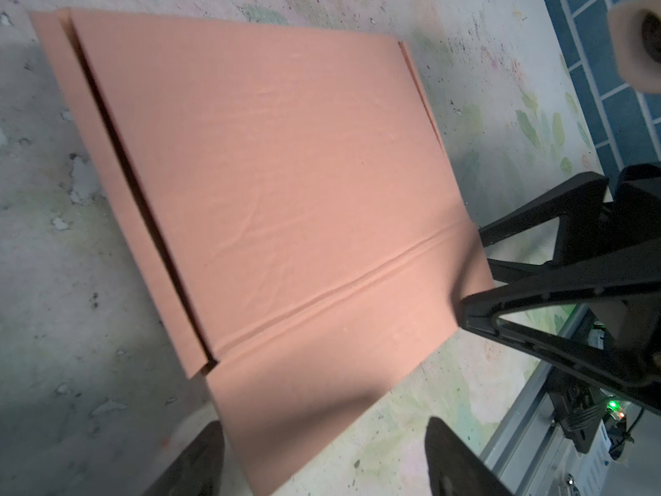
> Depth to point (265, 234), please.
~0.093 m
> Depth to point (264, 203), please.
~0.096 m
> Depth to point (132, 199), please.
~0.079 m
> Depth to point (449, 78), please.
~0.266 m
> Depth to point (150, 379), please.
~0.103 m
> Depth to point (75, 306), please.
~0.097 m
